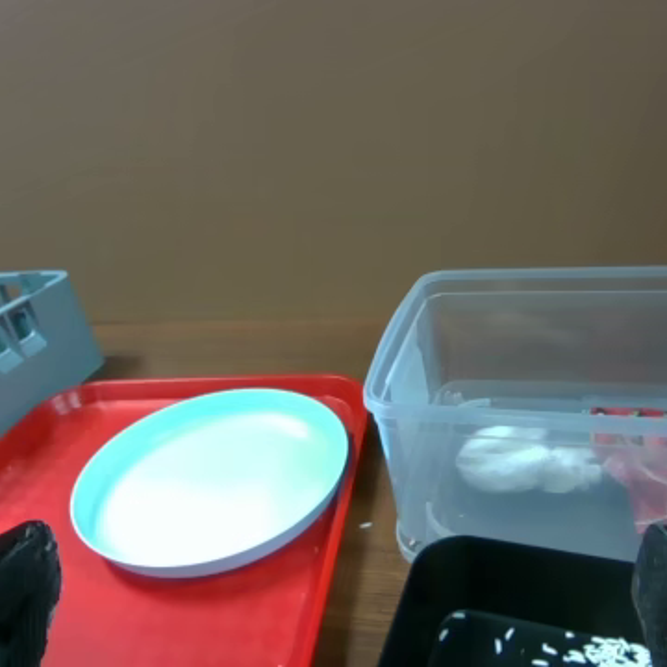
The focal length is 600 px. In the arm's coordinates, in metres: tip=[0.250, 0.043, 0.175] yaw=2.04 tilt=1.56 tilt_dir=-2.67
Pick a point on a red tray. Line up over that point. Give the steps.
Red tray: at (238, 617)
Where the gripper would land: below the image
Error right in the image: about -0.081 m
Error up in the image: about 0.145 m
Image right, in the arm's axes = (cos(yaw), sin(yaw)) = (cos(2.04), sin(2.04)) = (-0.452, 0.892)
Image up, in the arm's axes = (-sin(yaw), cos(yaw)) = (-0.892, -0.452)
Move = error right * image right + error up * image up = -0.081 * (-0.452, 0.892) + 0.145 * (-0.892, -0.452) = (-0.093, -0.138) m
New position = tip + move = (0.250, 0.043) + (-0.093, -0.138) = (0.157, -0.095) m
Distance to move = sqrt((-0.093)^2 + (-0.138)^2) = 0.166 m
Lined up before moving (within 0.02 m)? 0.166 >= 0.02, so no
